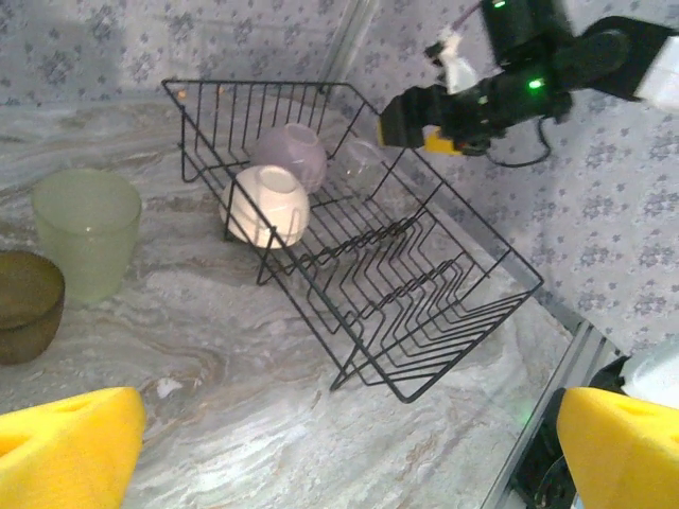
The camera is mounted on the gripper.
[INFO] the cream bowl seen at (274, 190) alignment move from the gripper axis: 3 in to the left, 3 in down.
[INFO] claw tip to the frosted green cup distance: 13 in.
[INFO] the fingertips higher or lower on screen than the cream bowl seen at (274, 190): Lower.
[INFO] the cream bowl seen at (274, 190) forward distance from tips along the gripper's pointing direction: 16 in.
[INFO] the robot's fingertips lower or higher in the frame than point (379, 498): Higher.
